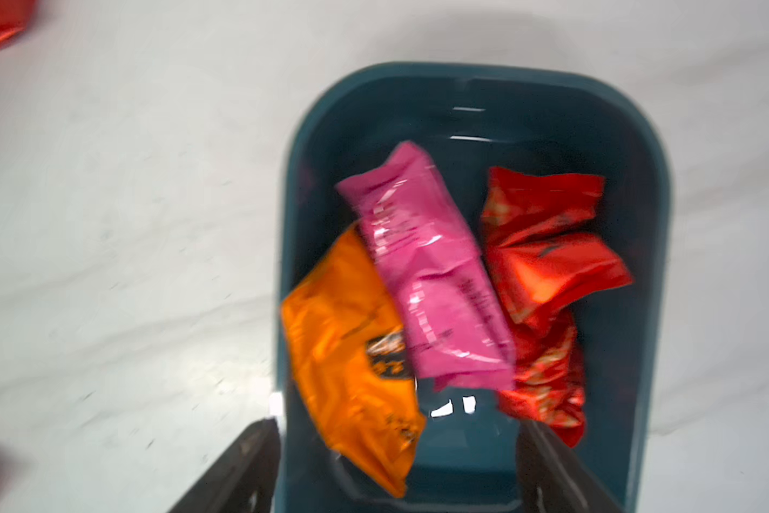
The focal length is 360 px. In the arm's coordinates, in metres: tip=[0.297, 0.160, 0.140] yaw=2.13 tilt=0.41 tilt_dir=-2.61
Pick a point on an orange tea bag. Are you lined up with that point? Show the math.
Orange tea bag: pixel (341, 320)
Going straight down, the gripper lands at: (401, 353)
Offset right in the picture: about -0.025 m
Offset up in the picture: about 0.015 m
Picture right, in the arm's axes = (cos(yaw), sin(yaw)) = (cos(2.13), sin(2.13)) = (-0.531, 0.848)
Picture up, in the arm's axes = (-sin(yaw), cos(yaw)) = (-0.848, -0.531)
Move = offset right * picture right + offset up * picture up = -0.025 * (-0.531, 0.848) + 0.015 * (-0.848, -0.531) = (0.001, -0.029) m
Goal = tip + move = (0.297, 0.160) + (0.001, -0.029) = (0.298, 0.131) m
Distance to move = sqrt(0.001^2 + (-0.029)^2) = 0.029 m
Lined up (within 0.02 m)? 0.029 >= 0.02, so no
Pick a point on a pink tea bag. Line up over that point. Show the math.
Pink tea bag: pixel (413, 226)
Going straight down, the gripper lands at: (401, 353)
Offset right in the picture: about 0.004 m
Offset up in the picture: about 0.050 m
Picture right, in the arm's axes = (cos(yaw), sin(yaw)) = (cos(2.13), sin(2.13)) = (-0.531, 0.848)
Picture up, in the arm's axes = (-sin(yaw), cos(yaw)) = (-0.848, -0.531)
Move = offset right * picture right + offset up * picture up = 0.004 * (-0.531, 0.848) + 0.050 * (-0.848, -0.531) = (-0.045, -0.023) m
Goal = tip + move = (0.297, 0.160) + (-0.045, -0.023) = (0.252, 0.137) m
Distance to move = sqrt((-0.045)^2 + (-0.023)^2) = 0.051 m
Lined up to begin with (within 0.02 m)? 0.051 >= 0.02, so no
